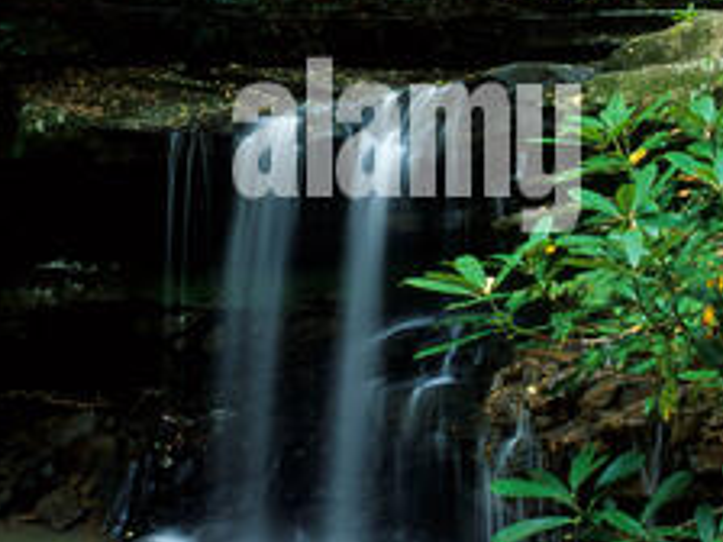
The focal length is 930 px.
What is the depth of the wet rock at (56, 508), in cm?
577.3
